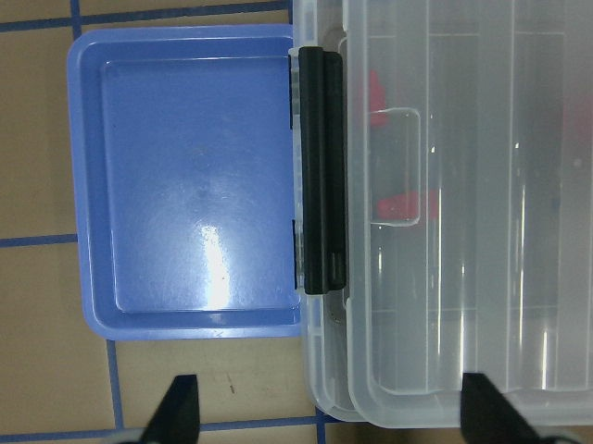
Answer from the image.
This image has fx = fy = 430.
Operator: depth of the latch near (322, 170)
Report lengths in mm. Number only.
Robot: 309
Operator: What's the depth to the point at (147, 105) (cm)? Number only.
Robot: 47.4
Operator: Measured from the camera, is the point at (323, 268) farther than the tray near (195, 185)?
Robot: No.
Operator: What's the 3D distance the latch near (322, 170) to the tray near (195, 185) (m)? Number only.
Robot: 0.218
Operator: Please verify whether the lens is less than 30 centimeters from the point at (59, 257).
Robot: No.
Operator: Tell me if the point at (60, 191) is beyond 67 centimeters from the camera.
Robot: No.
